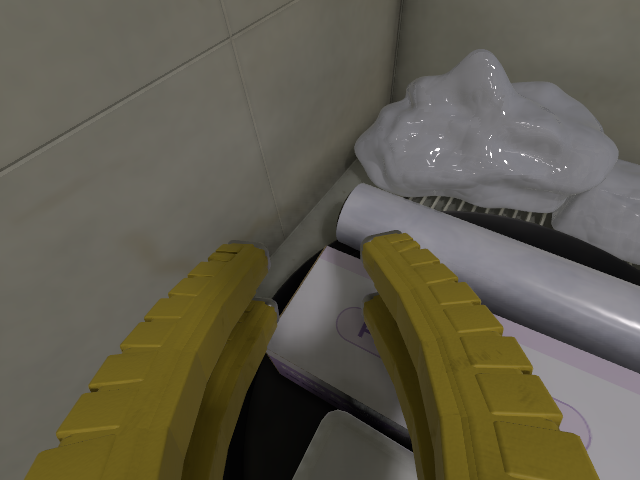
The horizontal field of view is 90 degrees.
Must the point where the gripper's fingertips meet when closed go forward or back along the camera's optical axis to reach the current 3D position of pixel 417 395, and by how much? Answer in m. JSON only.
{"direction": "back", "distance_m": 0.044}

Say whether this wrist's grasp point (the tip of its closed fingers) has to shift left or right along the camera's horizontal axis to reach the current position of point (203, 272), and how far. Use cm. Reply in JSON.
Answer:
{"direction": "left", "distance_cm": 4.1}

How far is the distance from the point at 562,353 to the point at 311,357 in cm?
12.6

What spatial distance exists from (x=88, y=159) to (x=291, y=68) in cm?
14.8

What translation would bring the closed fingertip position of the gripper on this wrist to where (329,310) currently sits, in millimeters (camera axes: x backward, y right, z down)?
(-39, 7, 20)

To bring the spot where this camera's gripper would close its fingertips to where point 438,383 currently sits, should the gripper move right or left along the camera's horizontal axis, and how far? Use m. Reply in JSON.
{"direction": "right", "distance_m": 0.027}

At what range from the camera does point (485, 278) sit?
19.1 centimetres

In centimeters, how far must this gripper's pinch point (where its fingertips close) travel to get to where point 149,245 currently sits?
11.1

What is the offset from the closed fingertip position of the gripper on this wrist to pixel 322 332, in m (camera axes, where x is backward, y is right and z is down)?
(-0.031, 0.003, 0.030)

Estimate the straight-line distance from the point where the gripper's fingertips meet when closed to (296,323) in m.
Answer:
0.046

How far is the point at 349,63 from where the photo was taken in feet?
0.958

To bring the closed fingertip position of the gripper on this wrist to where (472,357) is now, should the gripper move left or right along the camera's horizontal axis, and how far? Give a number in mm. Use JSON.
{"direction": "right", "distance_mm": 36}

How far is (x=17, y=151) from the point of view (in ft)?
0.400

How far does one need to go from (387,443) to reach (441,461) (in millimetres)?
97

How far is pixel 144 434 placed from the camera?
65mm

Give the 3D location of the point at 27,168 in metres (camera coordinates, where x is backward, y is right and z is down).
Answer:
(-0.127, -0.115, -0.028)

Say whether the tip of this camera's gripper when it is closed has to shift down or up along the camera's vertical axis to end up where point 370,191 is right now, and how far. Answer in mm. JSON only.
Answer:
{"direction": "up", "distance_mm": 55}

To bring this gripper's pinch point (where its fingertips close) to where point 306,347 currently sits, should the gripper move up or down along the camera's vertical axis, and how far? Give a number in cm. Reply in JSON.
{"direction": "down", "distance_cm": 3.7}

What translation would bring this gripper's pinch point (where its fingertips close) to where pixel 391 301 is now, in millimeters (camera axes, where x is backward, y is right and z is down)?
(37, 25, 0)

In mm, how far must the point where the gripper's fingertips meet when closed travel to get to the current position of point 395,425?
78
